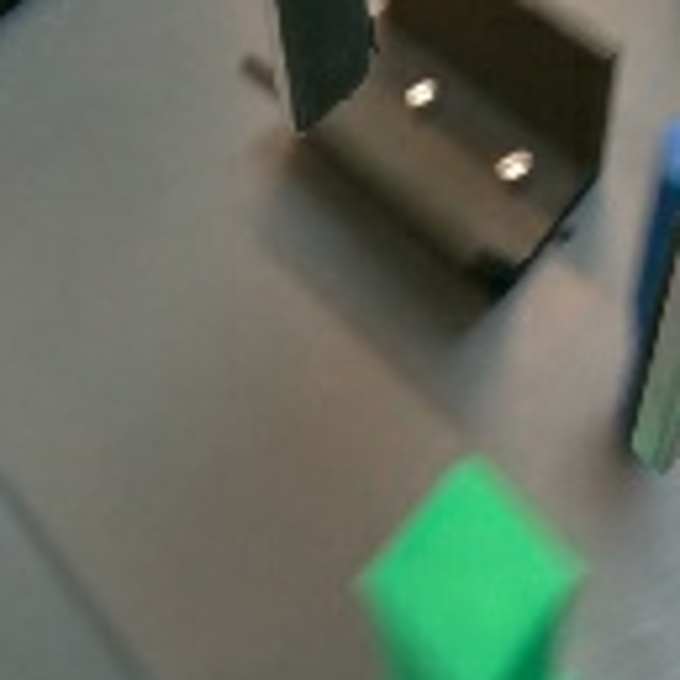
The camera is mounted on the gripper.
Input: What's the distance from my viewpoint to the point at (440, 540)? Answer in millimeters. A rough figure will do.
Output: Approx. 166 millimetres.
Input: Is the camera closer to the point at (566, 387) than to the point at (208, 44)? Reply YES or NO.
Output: YES.
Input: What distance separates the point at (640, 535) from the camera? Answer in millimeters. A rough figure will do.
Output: Approx. 263 millimetres.
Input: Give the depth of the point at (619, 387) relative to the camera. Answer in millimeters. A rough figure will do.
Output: Approx. 289 millimetres.
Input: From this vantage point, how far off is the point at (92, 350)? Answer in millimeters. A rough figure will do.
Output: Approx. 328 millimetres.
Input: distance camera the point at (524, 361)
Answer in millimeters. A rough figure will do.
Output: Approx. 300 millimetres.
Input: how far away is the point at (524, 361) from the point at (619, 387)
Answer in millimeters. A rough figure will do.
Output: Approx. 35 millimetres.
